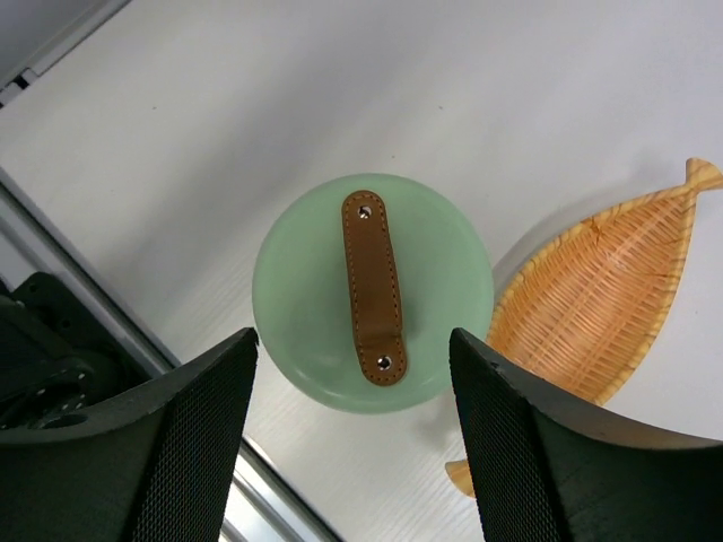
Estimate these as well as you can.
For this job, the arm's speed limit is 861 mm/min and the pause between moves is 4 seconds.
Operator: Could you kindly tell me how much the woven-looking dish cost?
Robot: I'm sorry, but I can't tell its price from the photo.
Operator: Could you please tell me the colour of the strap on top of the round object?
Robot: Brown
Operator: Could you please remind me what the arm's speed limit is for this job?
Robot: The arm's speed limit for this job is 861 mm/min.
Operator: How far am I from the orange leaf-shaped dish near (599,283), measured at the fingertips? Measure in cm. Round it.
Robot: 28
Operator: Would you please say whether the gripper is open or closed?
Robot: The gripper is open, with a gap between its two fingers.
